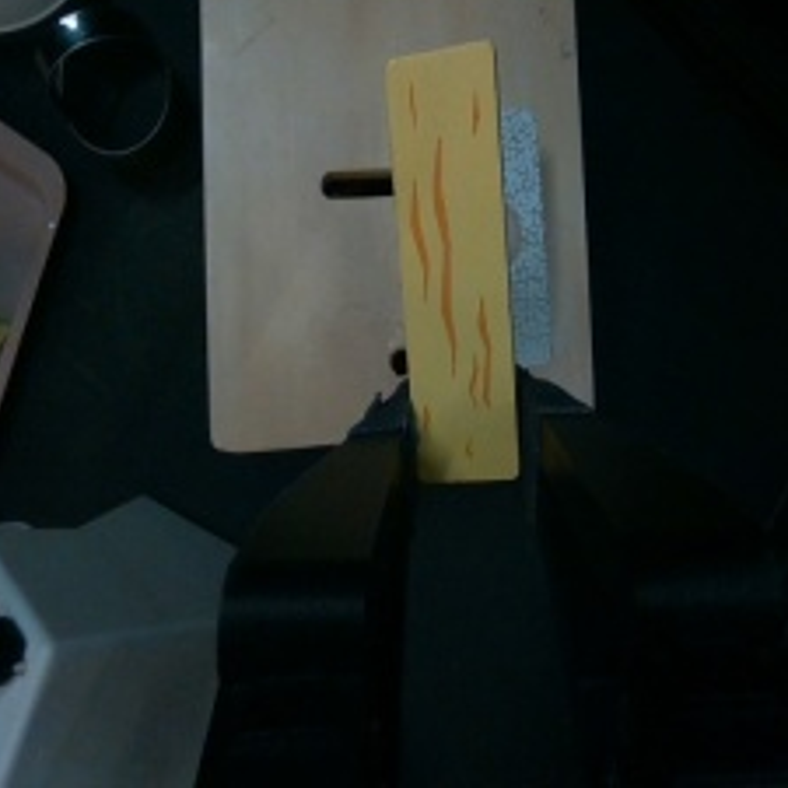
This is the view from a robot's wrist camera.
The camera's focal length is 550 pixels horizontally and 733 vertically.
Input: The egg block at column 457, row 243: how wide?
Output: 2.3 cm
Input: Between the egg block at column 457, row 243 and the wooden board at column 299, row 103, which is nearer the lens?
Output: the egg block
